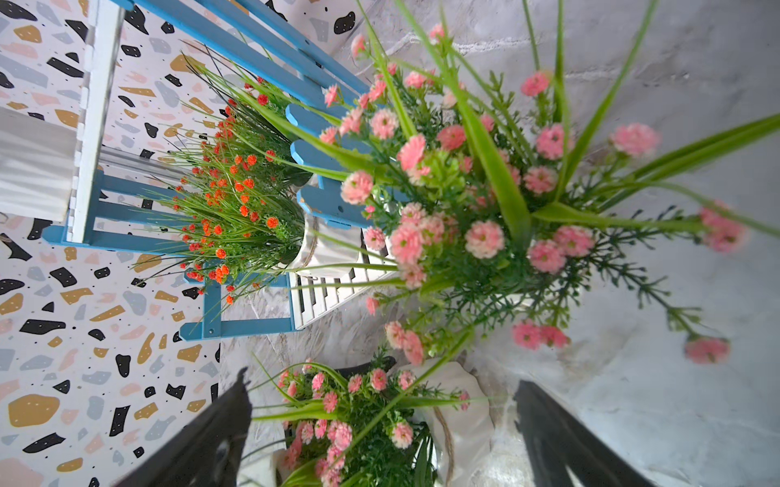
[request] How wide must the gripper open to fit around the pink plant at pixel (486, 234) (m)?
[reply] 0.011
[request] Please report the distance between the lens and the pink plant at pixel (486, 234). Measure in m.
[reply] 0.083
